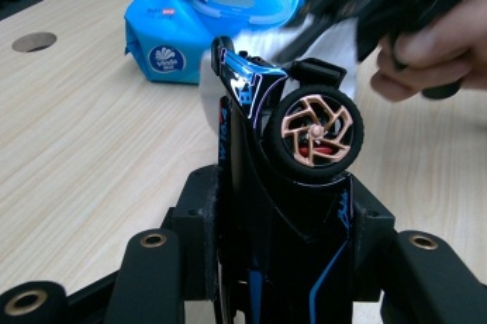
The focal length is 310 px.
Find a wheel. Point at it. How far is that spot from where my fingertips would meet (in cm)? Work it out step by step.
Where the fingertips would meet: at (269, 186), depth ≈ 11.2 cm
Wheel: at (313, 135), depth ≈ 7.5 cm
Forward = object depth − fingertip depth = 7.5 − 11.2 = -3.7 cm
Right of the fingertips ≈ 0.7 cm
Down from the fingertips ≈ -1.5 cm
Total distance = √(forward² + right² + down²) = √((-3.7)² + 0.7² + (-1.5)²) = 4.1 cm
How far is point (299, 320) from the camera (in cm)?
7.4
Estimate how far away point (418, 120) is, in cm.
28.2
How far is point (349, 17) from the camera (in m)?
0.12
